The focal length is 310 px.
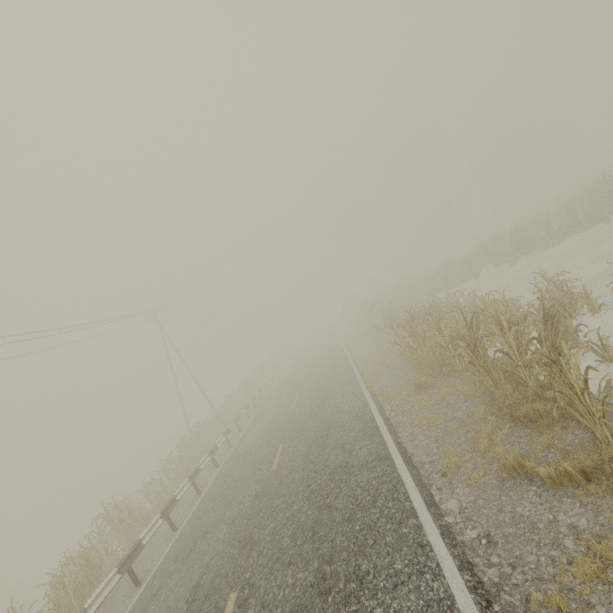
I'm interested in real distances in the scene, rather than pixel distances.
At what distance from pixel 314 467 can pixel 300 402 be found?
735cm

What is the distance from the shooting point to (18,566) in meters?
23.2

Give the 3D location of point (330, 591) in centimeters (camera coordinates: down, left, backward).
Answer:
(406, -35, -436)

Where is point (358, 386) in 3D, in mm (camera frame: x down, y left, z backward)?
(3317, -2165, -12711)

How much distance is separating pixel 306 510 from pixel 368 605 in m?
2.78

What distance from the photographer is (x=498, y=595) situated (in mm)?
3357

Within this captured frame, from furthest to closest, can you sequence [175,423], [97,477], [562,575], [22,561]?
1. [175,423]
2. [97,477]
3. [22,561]
4. [562,575]

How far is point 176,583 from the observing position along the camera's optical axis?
685cm

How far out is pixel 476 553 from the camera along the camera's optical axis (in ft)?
12.8

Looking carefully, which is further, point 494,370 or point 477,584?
point 494,370

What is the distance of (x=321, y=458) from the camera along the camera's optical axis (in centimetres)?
839

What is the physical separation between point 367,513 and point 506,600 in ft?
8.05

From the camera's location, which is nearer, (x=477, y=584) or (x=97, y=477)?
(x=477, y=584)

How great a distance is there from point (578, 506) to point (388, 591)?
2.58 meters

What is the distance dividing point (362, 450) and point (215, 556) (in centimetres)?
405

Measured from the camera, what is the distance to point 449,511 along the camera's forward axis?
15.5 feet

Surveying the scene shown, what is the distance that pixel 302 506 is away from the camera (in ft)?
22.1

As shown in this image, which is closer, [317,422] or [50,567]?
[317,422]

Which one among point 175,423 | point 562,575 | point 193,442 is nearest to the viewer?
point 562,575
